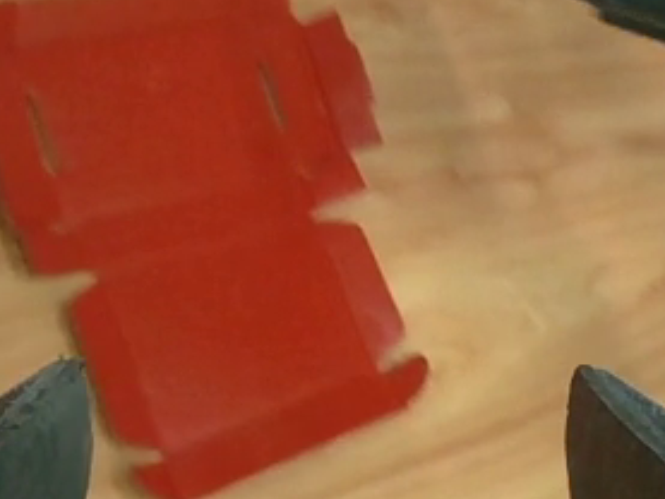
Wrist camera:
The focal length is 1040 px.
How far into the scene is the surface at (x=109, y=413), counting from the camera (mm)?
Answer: 412mm
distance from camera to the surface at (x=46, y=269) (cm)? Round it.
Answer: 42cm
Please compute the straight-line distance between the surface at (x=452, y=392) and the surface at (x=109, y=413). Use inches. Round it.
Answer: 7in
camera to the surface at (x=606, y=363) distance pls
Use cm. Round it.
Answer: 58cm
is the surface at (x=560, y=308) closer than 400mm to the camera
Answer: No
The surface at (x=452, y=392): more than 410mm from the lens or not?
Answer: Yes
